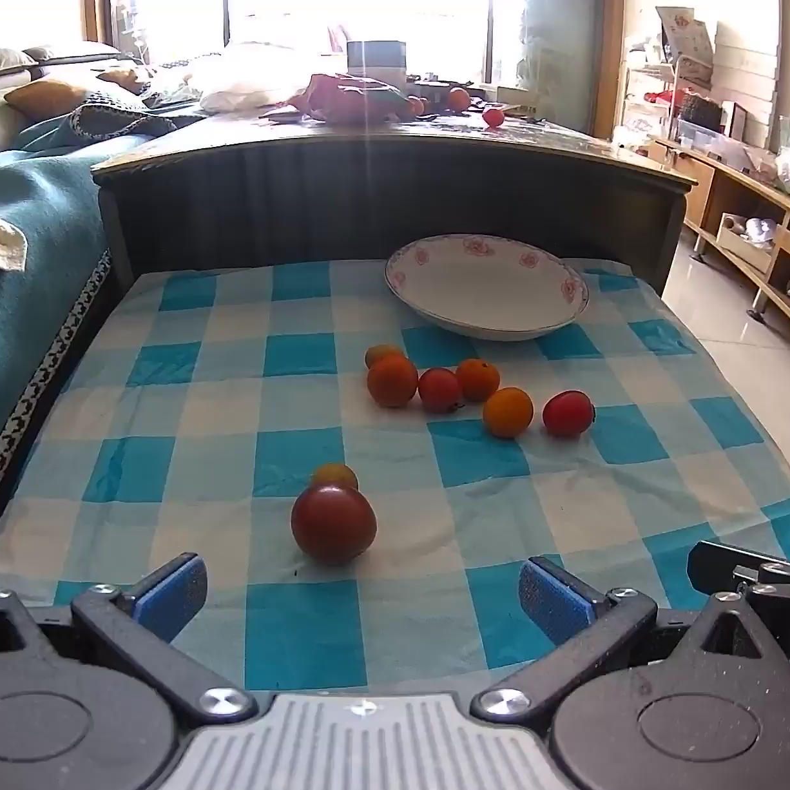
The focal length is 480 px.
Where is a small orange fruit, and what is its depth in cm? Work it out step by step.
Position in the image: (335, 475)
Opposite edges: (312, 473), (356, 476)
Size in the image = √((356 - 312)² + (476 - 473)²) = 44 px
Actual size ≈ 2.3 cm
Distance = focal length × actual size / size in the image = 480 × 2.3 / 44 = 25.1 cm
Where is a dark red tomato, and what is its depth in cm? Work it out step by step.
Position in the image: (334, 526)
Opposite edges: (302, 492), (362, 552)
Size in the image = √((362 - 302)² + (552 - 492)²) = 85 px
Actual size ≈ 4.0 cm
Distance = focal length × actual size / size in the image = 480 × 4.0 / 85 = 22.6 cm
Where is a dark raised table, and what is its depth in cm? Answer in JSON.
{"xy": [391, 168], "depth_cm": 37.9}
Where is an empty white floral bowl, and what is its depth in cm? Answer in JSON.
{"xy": [487, 287], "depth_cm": 41.0}
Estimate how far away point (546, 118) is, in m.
2.121
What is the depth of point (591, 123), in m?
2.088
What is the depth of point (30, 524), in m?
0.235
